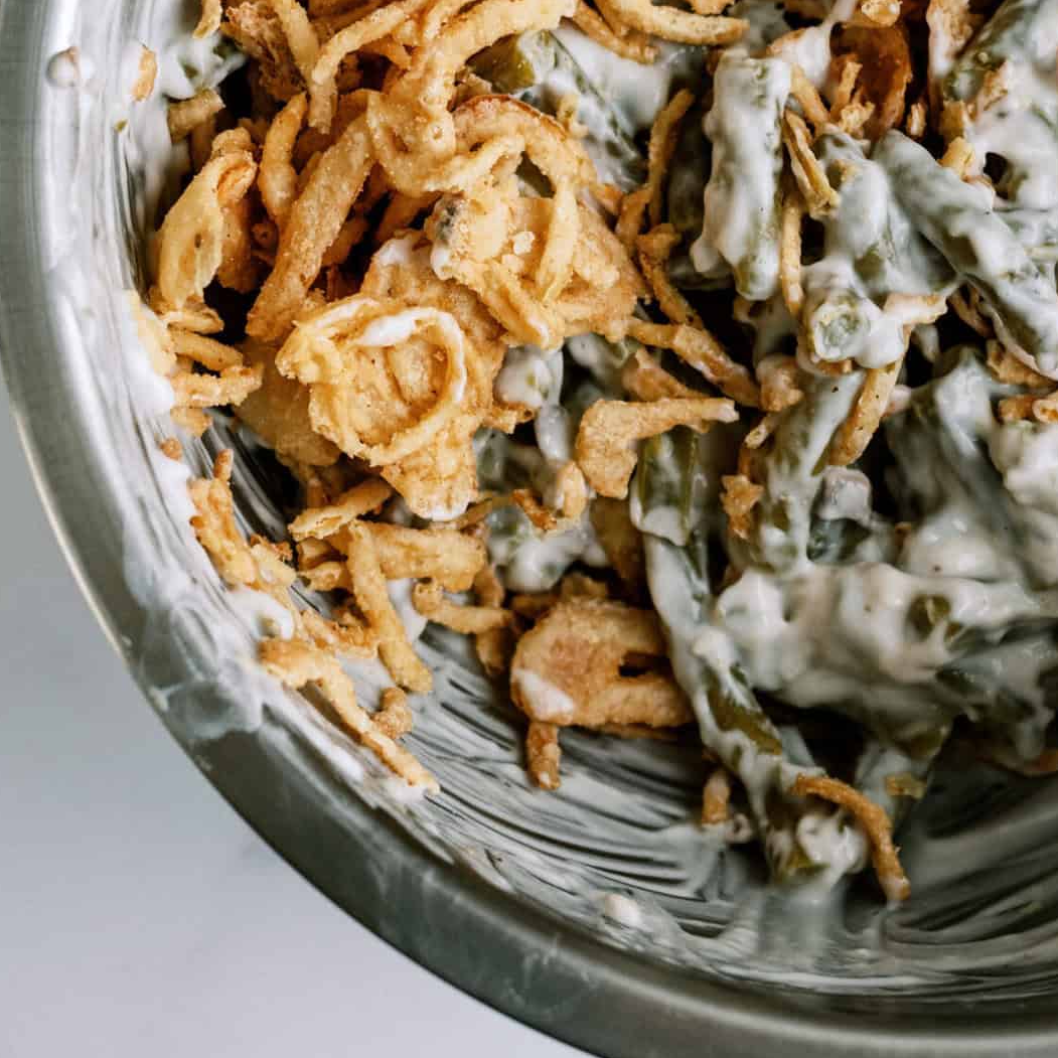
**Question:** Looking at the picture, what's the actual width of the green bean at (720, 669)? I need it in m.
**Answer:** 0.008

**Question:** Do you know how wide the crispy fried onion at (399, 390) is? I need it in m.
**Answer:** 0.026

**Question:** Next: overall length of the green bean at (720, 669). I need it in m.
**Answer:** 0.065

